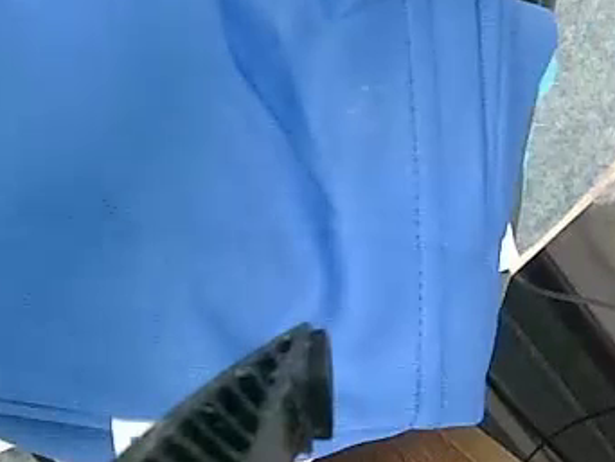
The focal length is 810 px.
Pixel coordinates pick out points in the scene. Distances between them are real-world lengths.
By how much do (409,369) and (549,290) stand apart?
0.911 meters

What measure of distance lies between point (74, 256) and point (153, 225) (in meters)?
0.023

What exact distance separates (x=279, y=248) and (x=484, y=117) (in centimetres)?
6.9

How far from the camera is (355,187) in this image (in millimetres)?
233

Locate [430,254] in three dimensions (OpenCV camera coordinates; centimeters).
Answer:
(3.6, 0.7, 23.6)

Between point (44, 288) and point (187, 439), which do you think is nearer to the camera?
point (187, 439)

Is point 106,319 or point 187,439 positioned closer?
point 187,439

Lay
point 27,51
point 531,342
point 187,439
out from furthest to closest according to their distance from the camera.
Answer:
1. point 531,342
2. point 27,51
3. point 187,439

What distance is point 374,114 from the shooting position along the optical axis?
0.231m

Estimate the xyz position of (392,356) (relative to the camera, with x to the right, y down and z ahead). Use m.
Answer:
(0.025, 0.037, 0.240)

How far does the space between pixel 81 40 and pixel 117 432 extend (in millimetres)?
107

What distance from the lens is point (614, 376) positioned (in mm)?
1172

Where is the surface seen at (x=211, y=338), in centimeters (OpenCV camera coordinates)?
(-2.7, 3.1, 23.4)

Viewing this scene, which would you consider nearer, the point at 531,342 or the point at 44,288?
the point at 44,288

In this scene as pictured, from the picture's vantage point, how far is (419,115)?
23.1 centimetres

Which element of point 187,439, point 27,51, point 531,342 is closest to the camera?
point 187,439

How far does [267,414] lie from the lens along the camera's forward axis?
0.109 m

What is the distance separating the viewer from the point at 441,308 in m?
0.237

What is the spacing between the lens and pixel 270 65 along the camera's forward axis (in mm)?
229

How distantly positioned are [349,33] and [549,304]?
1007 mm

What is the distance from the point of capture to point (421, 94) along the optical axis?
0.230 m

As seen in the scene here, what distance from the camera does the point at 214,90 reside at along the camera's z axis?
22.8 centimetres
